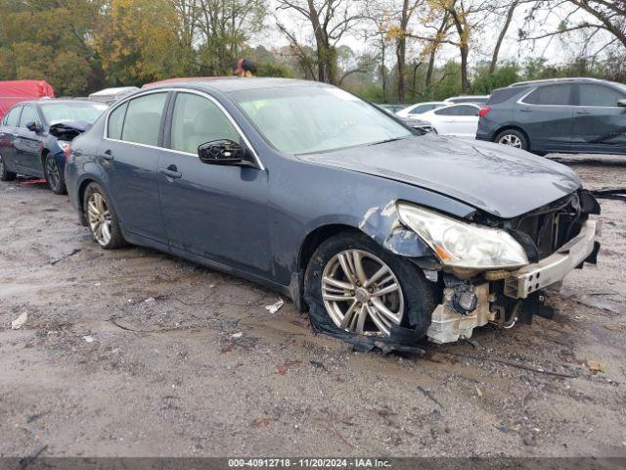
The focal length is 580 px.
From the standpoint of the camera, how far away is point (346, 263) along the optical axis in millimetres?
3436

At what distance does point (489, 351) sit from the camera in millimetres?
3441

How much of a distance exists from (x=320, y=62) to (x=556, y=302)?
30260 mm

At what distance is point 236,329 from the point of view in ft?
12.7

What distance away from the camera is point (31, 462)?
255 cm

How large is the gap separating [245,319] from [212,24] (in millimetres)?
32096

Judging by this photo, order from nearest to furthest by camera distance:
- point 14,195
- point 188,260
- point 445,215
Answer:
point 445,215 → point 188,260 → point 14,195

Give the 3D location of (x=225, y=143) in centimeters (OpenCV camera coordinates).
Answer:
(-60, -62, 394)

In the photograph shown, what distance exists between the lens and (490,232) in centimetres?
303

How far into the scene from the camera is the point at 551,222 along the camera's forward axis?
349cm

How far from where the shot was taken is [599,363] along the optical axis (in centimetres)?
328

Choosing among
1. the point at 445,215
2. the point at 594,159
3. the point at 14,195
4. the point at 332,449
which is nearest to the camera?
the point at 332,449

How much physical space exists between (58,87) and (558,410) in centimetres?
4827

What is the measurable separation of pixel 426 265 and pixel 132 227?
3.20 m

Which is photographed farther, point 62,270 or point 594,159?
point 594,159

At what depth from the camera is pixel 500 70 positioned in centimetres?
3047

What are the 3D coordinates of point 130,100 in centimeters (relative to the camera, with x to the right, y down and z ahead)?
(-171, -126, 544)

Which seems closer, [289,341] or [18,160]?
[289,341]

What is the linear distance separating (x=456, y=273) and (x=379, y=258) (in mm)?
468

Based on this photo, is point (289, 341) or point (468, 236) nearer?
point (468, 236)

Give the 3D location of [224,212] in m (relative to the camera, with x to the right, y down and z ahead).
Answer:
(-0.63, -0.16, 4.11)

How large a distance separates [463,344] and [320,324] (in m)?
0.89

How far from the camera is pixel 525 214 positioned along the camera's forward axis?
3.16 m
